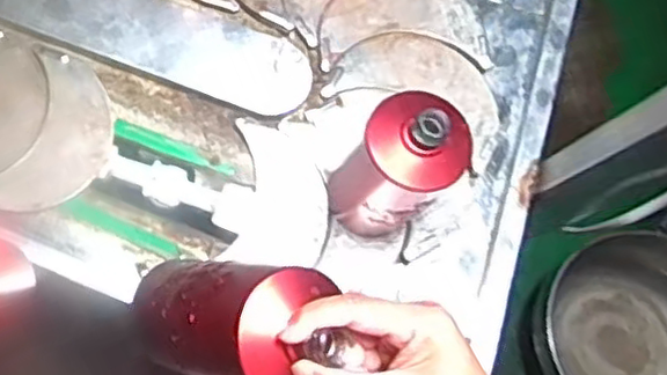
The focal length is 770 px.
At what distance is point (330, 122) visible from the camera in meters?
0.79

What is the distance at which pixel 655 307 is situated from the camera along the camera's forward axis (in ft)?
4.73

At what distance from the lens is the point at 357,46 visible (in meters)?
0.82

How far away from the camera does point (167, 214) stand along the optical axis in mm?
752

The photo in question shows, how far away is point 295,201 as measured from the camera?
2.520 feet

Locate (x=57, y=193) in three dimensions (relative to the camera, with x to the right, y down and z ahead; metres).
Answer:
(-0.269, 0.009, 0.719)

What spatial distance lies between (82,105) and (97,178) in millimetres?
78

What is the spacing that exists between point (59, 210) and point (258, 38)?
0.27 m

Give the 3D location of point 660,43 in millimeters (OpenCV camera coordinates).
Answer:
(681, -314, 1783)

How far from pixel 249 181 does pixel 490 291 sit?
24.7 cm

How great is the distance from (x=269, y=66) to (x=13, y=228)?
0.31m

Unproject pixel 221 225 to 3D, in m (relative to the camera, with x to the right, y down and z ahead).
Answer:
(-0.110, 0.037, 0.752)

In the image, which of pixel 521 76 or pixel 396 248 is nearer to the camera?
pixel 396 248

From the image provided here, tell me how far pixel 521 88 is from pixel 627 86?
42.65 inches

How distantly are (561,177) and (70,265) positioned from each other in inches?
18.39

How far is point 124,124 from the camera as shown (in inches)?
29.86

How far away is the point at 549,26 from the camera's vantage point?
33.84 inches

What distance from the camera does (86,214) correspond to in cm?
73.4

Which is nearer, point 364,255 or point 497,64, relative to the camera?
point 364,255

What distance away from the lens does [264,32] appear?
2.649 feet
